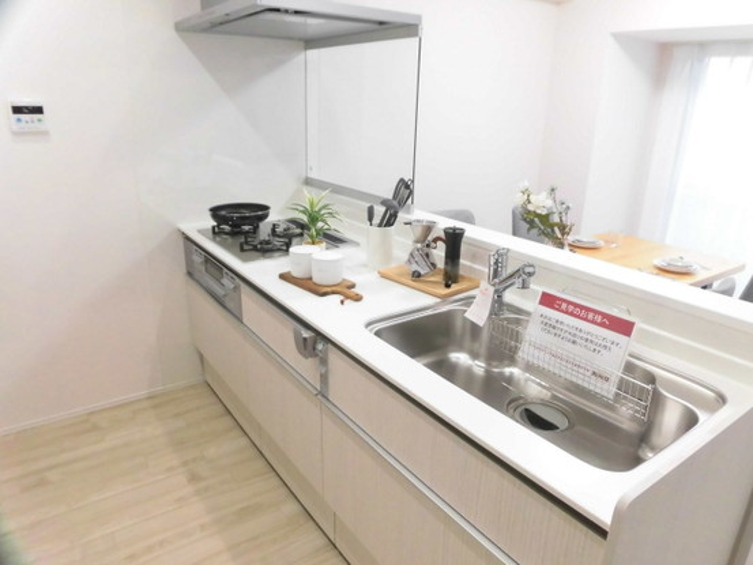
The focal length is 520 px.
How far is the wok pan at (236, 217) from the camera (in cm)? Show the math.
Opposite edges: (209, 215), (269, 215)
Real size ≈ 27.2 cm
Size in the image = 269 − 209 = 60 px
Distance from the camera = focal length × real size ÷ size in the image = 520 × 27.2 ÷ 60 = 235.7 cm
